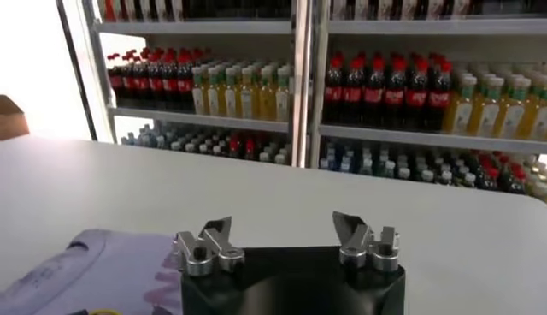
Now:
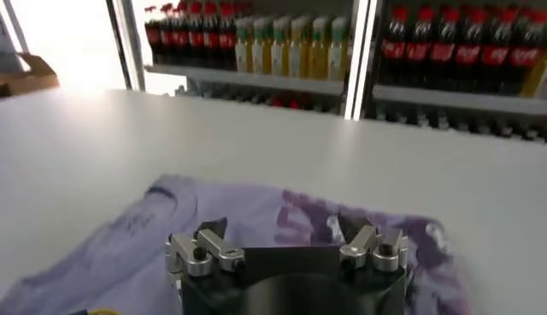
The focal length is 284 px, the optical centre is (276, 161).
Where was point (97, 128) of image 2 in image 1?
[38, 183]
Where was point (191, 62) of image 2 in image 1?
[153, 105]
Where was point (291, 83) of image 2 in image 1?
[245, 123]
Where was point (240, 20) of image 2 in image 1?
[197, 67]
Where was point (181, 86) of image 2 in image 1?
[147, 125]
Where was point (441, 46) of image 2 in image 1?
[371, 90]
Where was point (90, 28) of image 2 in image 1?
[59, 69]
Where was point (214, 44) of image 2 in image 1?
[173, 89]
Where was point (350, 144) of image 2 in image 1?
[263, 190]
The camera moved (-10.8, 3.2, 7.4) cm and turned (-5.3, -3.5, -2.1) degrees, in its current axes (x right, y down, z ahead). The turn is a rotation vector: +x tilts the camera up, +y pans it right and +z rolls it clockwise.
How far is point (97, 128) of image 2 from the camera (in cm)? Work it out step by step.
In image 1: (38, 183)
Lens distortion: small
With the camera's turn undone = (38, 183) rotated by (5.3, 3.5, 2.1) degrees = (66, 148)
Disparity in x = 66 - 97 = -31 px
Pixels from centre = 66 - 276 = -210 px
Depth = (focal length * move right - pixels from centre * move ahead) / disparity = (284 * (-10.8) - (-210) * 7.4) / (-31) = (-3067.2 - (-1554)) / (-31) = -1513.2 / (-31) = 48.8 cm
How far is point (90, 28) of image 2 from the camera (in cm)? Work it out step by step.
In image 1: (59, 69)
Lens distortion: small
With the camera's turn undone = (59, 69) rotated by (5.3, 3.5, 2.1) degrees = (82, 36)
Disparity in x = 82 - 90 = -8 px, too small to triangulate
Estimated depth ~ 212.0 cm
